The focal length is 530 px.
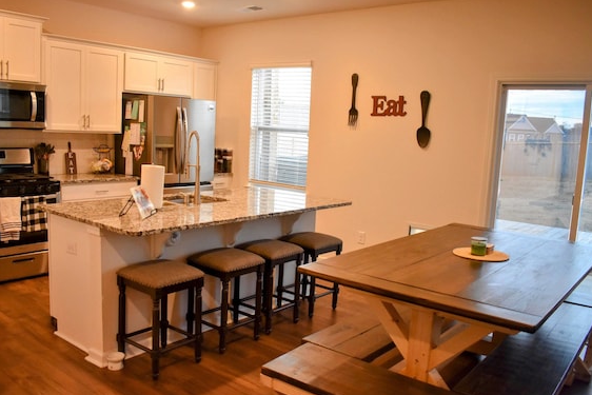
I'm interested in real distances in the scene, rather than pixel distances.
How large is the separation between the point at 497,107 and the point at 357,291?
2.94 metres

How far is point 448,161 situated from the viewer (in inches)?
189

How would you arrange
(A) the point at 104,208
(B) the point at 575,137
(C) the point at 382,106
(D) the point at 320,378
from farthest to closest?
(C) the point at 382,106
(B) the point at 575,137
(A) the point at 104,208
(D) the point at 320,378

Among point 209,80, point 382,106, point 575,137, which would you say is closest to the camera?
point 575,137

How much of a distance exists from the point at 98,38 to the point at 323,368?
4697mm

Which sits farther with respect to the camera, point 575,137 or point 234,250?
point 575,137

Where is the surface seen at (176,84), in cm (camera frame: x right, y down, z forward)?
(-136, -128, 596)

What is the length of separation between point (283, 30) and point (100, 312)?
3.87 metres

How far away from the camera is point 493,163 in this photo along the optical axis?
457 centimetres

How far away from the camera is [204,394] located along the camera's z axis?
285cm

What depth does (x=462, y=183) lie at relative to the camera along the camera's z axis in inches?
186

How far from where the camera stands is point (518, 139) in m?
4.54

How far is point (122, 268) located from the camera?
122 inches

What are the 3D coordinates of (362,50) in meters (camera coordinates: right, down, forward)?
(0.66, -1.46, 5.24)

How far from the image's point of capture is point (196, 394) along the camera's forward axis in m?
2.84

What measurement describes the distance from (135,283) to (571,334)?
2.44 metres

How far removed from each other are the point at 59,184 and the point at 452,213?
3586mm

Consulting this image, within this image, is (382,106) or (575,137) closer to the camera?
(575,137)

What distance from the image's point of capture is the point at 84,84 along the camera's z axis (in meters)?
5.12

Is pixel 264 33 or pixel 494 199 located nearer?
pixel 494 199

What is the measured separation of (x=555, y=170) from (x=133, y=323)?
350 cm

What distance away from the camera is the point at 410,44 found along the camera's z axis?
194 inches

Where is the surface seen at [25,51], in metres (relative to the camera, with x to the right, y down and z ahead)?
(-2.38, -1.29, 4.60)
